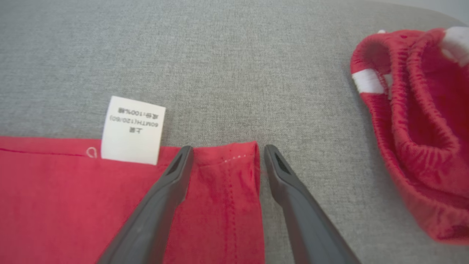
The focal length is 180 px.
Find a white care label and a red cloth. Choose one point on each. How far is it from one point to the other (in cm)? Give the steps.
White care label: at (132, 131), depth: about 9.5 cm
Red cloth: at (409, 66), depth: about 8.8 cm
Gap in the image plane: about 14.9 cm
Depth gap = 9.5 - 8.8 = 0.7 cm
Distance = sqrt(gap in the image plane^2 + depth gap^2) = sqrt(14.9^2 + 0.7^2) = 14.9 cm
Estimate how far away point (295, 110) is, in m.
0.114
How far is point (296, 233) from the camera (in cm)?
6.6
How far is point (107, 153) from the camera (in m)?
0.097
